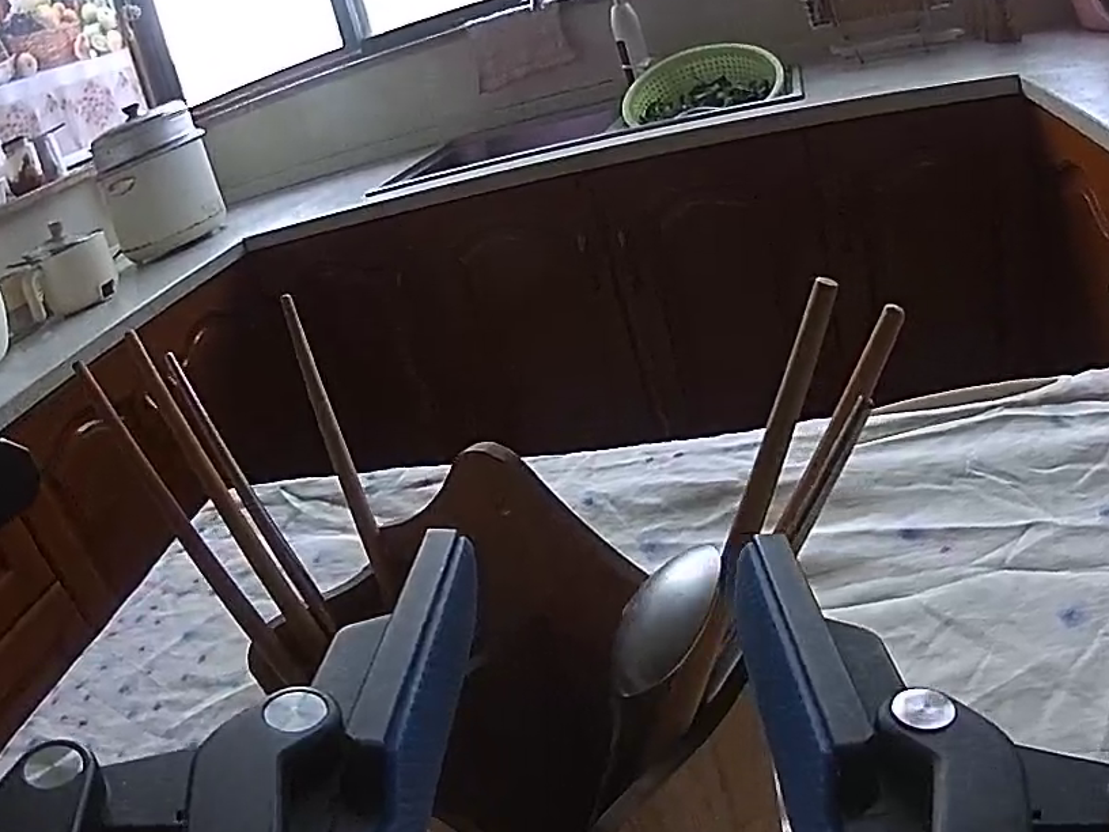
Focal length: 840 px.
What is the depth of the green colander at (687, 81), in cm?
159.4
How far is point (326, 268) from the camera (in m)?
1.516
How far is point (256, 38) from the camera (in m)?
2.146
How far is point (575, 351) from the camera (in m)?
1.489
